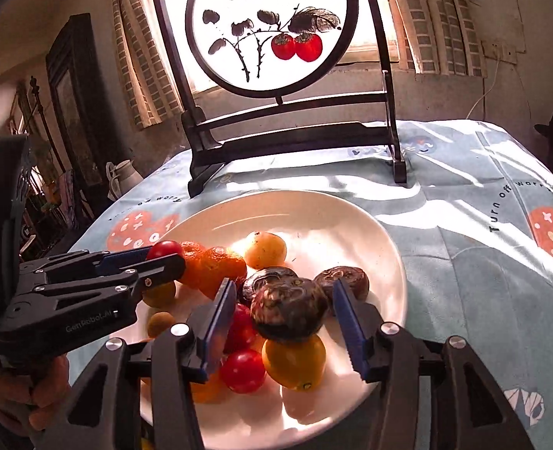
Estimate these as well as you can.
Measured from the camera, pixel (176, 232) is 26.6 centimeters away.
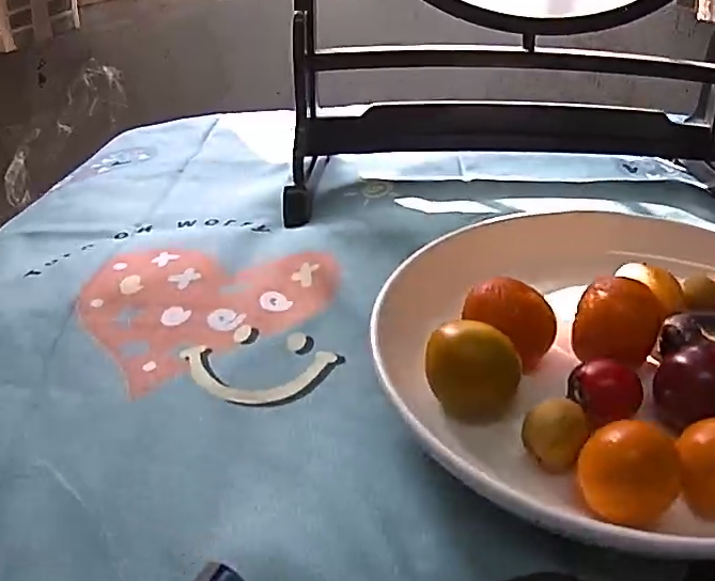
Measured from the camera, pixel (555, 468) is 23.3 centimeters away.
